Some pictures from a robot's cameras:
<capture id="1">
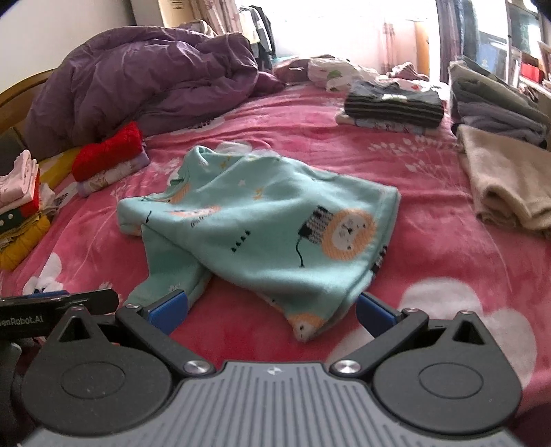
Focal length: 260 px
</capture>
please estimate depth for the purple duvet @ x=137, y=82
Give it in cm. About 63.1cm.
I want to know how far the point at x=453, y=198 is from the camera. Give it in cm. About 28.7cm.
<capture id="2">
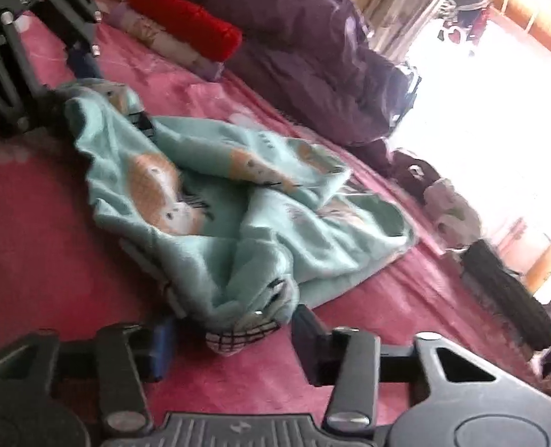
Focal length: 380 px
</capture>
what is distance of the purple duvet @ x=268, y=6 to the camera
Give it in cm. About 75.0cm.
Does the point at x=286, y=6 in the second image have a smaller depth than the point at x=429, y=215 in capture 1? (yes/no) No.
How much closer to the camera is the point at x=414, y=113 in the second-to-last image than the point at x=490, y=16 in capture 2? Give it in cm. 240.0cm.
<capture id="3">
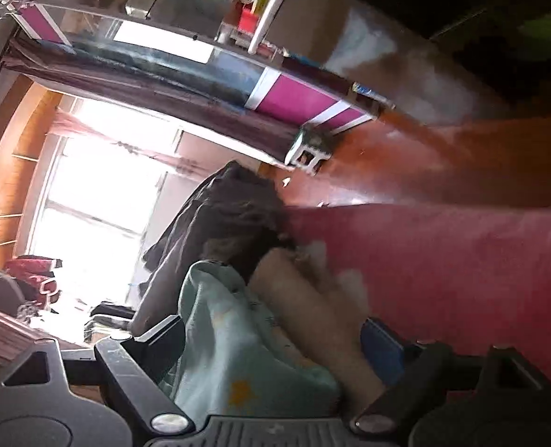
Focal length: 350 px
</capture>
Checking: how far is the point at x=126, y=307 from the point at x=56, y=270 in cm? About 83.0cm.
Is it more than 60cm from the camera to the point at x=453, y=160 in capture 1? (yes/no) No.
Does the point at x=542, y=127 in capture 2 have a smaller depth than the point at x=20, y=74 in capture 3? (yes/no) No.
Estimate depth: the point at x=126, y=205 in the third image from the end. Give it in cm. About 33.4cm.
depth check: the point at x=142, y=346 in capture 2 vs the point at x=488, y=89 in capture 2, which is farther The point at x=488, y=89 in capture 2.
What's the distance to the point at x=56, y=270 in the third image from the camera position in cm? About 294.2cm.
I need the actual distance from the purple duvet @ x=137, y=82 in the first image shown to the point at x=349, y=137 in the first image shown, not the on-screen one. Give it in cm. About 67.6cm.
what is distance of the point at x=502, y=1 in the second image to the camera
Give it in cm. About 260.5cm.
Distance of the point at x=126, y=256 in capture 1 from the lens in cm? About 33.4cm.
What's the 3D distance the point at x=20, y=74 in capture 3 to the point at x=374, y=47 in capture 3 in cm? About 245.1cm.
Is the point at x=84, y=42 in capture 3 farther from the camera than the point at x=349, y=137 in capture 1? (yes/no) Yes.
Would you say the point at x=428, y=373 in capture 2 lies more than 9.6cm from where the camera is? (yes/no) No.
